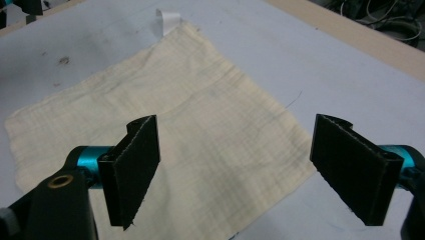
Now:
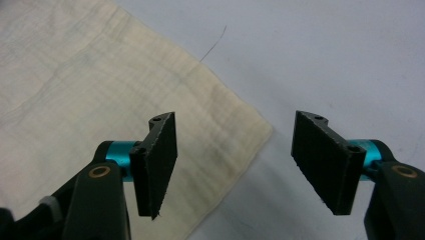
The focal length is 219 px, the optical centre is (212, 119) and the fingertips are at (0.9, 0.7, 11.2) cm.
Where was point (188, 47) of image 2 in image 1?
[277, 99]
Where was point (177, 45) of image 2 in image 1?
[272, 96]
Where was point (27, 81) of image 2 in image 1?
[173, 98]
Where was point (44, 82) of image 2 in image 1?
[183, 101]
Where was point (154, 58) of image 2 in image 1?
[257, 101]
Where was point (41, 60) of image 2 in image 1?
[182, 87]
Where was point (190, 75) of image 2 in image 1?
[280, 115]
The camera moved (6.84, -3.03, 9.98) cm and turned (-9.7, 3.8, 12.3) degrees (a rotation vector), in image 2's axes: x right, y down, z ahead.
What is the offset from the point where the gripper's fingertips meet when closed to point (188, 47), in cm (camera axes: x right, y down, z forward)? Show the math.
In image 1: (277, 99)
Lens distortion: small
With the camera's turn undone = (277, 99) rotated by (9.7, -3.8, -12.3) degrees = (254, 49)
Shift in x = 254 − 188 = 66 px
Pixels from centre = 254 − 212 = 42 px
Depth = (focal length × move right − pixels from centre × move ahead) / shift = (219 × 6.84 − 42 × 9.98) / 66 = (1497.96 − 419.16) / 66 = 1078.8 / 66 = 16.3 cm
Right of the camera = (x − centre x) × depth / focal length = (188 − 212) × 16.3 / 219 = -1.8 cm
Down from the camera = (y − centre y) × depth / focal length = (47 − 119) × 16.3 / 219 = -5.4 cm
Offset = (right, down, depth) − fingertips = (-1.8, -5.4, 16.3) − (0.9, 0.7, 11.2) = (-2.7, -6.1, 5.1) cm
Between the fingers? no
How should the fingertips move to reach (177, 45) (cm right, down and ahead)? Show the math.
In image 1: (272, 96)
Lens distortion: small
With the camera's turn undone = (272, 96) rotated by (9.7, -3.8, -12.3) degrees = (248, 47)
Shift in x = 248 − 177 = 71 px
Pixels from centre = 248 − 212 = 36 px
Depth = (focal length × move right − pixels from centre × move ahead) / shift = (219 × 6.84 − 36 × 9.98) / 71 = (1497.96 − 359.28) / 71 = 1138.68 / 71 = 16.0 cm
Right of the camera = (x − centre x) × depth / focal length = (177 − 212) × 16.0 / 219 = -2.6 cm
Down from the camera = (y − centre y) × depth / focal length = (45 − 119) × 16.0 / 219 = -5.4 cm
Offset = (right, down, depth) − fingertips = (-2.6, -5.4, 16.0) − (0.9, 0.7, 11.2) = (-3.5, -6.1, 4.8) cm
Between the fingers? no
